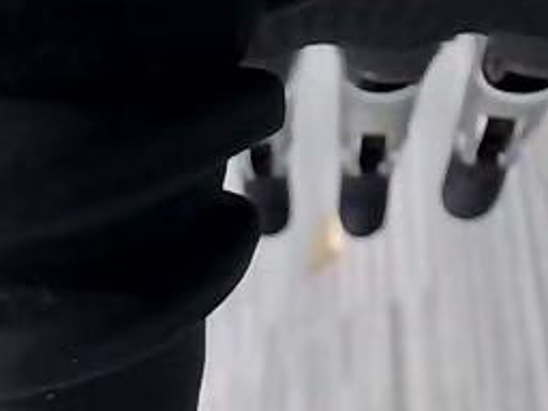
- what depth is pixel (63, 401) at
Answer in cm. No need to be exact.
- About 7 centimetres
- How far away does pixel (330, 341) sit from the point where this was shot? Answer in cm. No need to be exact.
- About 106 centimetres
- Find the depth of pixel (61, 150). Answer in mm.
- About 48 millimetres
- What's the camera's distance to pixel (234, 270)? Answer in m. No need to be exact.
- About 0.07 metres
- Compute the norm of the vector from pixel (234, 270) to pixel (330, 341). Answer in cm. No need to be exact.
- About 102 centimetres
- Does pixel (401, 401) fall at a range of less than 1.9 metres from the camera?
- Yes
